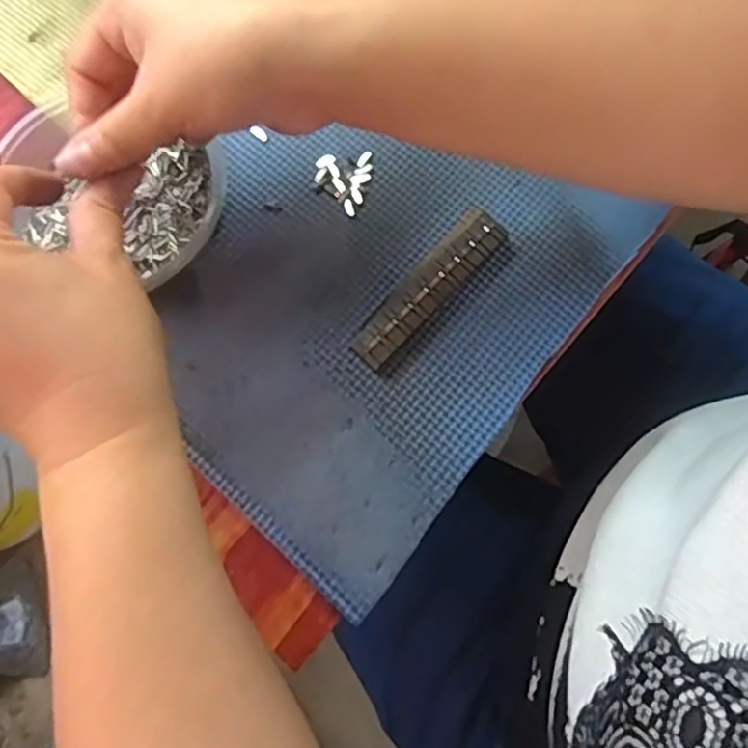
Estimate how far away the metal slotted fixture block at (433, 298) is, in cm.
35.6
